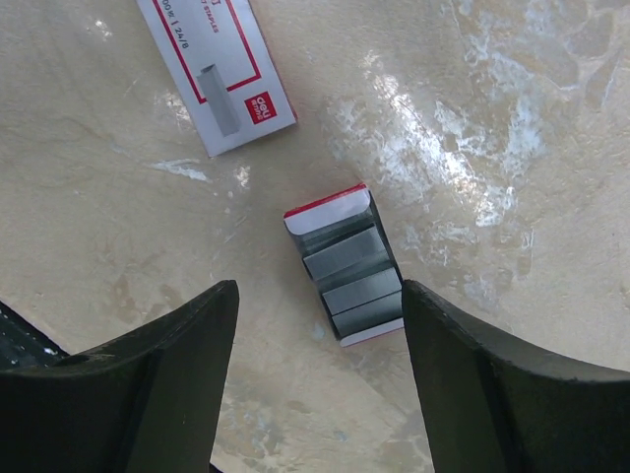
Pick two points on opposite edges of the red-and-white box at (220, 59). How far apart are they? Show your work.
Actual size ≈ 3.8 cm
Endpoints: (173, 79), (263, 42)
Size in the image = sqrt((263 - 173)^2 + (79 - 42)^2) = 97 px
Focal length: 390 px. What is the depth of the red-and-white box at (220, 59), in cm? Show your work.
Distance from the camera = focal length * actual size / size in the image = 390 * 3.8 / 97 = 15.3 cm
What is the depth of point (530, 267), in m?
0.186
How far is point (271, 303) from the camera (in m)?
0.193
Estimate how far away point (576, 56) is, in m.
0.156
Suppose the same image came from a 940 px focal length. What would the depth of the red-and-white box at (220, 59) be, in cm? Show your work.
Distance from the camera = focal length * actual size / size in the image = 940 * 3.8 / 97 = 36.8 cm
